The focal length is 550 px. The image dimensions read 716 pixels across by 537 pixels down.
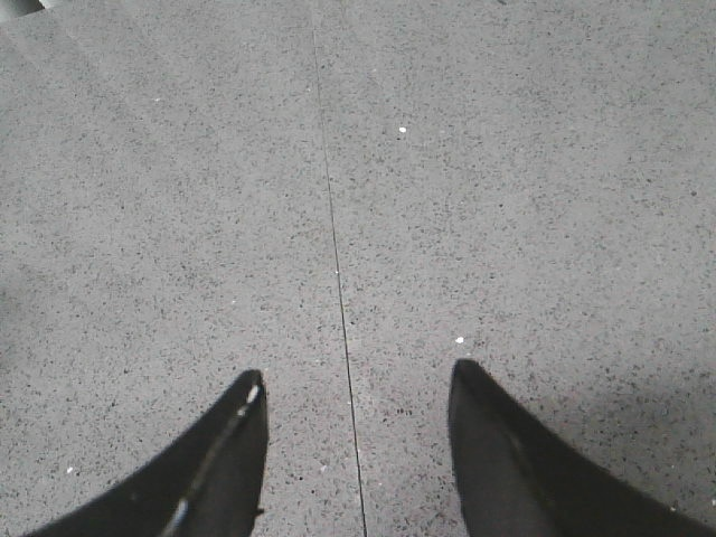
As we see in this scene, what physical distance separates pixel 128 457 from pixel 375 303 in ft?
0.62

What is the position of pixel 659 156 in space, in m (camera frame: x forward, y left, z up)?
(0.375, -0.206, 0.067)

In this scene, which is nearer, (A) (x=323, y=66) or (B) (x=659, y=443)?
(B) (x=659, y=443)

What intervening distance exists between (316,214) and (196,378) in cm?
14.5

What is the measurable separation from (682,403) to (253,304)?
270 millimetres

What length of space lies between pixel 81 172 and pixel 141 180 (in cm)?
6.6

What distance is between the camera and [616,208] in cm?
36.4

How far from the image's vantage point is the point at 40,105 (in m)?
0.56

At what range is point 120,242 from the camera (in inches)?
17.61

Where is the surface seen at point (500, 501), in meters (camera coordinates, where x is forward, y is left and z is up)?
(0.070, -0.018, -0.031)

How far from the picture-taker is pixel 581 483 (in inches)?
2.77

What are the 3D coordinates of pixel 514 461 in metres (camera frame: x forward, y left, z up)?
(0.078, -0.022, -0.029)

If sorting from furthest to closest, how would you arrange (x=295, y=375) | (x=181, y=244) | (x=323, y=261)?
(x=181, y=244)
(x=323, y=261)
(x=295, y=375)

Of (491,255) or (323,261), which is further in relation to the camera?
(323,261)

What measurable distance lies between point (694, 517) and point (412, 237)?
0.22 meters

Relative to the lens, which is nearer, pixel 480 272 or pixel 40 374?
pixel 480 272

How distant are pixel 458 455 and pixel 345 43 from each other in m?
0.46

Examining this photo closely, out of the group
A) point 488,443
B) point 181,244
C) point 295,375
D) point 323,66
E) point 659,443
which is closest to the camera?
point 488,443

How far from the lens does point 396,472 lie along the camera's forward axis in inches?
12.57

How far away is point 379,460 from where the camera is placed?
325 mm

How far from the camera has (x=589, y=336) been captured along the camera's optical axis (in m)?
0.33

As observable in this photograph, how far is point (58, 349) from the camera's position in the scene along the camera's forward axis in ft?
1.35

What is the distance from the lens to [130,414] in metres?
0.37
